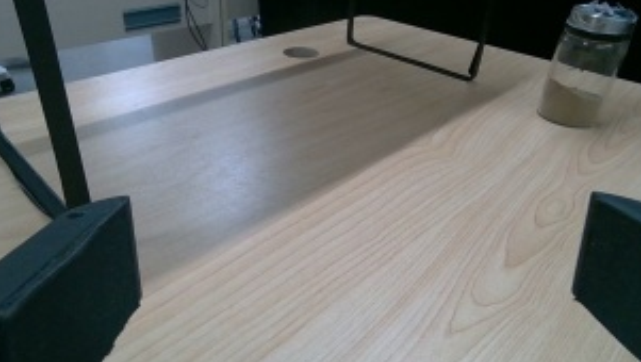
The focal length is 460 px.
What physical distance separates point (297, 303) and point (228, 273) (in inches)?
1.99

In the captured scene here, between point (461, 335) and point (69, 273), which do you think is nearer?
point (69, 273)

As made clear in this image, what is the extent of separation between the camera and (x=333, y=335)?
0.258 meters

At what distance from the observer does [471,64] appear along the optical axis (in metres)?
0.600

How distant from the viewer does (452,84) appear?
0.600 meters

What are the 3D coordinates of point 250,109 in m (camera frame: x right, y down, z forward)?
(-0.077, -0.078, 0.504)

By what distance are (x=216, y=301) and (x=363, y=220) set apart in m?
0.128

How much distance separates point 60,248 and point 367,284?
0.793ft

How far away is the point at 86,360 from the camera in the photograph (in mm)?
72

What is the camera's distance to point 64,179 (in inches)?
10.69

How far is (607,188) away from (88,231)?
43.9cm

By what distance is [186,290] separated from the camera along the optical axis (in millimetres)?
280

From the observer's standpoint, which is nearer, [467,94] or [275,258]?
[275,258]

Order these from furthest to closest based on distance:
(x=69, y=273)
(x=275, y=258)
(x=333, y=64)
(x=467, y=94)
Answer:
(x=333, y=64) → (x=467, y=94) → (x=275, y=258) → (x=69, y=273)

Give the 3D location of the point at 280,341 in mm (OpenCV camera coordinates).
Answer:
(-22, 88, 252)

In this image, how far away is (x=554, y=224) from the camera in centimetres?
35.9

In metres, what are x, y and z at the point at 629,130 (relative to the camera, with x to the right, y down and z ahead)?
(0.334, -0.054, 0.508)

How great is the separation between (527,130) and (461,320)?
0.967ft

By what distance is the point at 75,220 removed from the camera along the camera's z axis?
0.079 m

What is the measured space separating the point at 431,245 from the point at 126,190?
0.240 metres

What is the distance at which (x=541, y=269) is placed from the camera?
0.315 meters

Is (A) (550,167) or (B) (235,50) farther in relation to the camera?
(B) (235,50)

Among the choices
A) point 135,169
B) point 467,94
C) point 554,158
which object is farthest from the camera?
point 467,94
